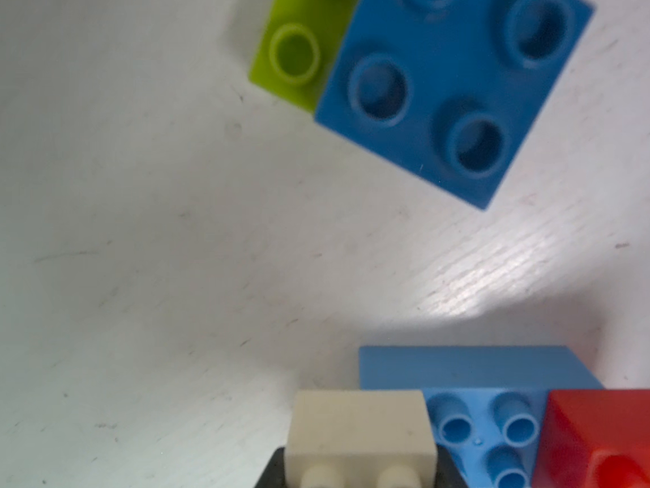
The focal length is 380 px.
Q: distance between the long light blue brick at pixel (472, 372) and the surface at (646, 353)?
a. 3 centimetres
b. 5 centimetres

b. 5 centimetres

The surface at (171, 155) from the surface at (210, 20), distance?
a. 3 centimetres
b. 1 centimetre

a. 3 centimetres

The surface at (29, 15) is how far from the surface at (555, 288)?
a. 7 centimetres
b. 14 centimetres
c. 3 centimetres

b. 14 centimetres

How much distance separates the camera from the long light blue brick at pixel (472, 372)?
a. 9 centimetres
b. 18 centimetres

a. 9 centimetres

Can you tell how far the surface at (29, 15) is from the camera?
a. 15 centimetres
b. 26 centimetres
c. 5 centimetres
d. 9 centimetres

d. 9 centimetres

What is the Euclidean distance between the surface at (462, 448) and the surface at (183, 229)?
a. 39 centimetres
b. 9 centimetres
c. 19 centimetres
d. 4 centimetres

b. 9 centimetres

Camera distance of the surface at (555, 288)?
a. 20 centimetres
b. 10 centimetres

b. 10 centimetres

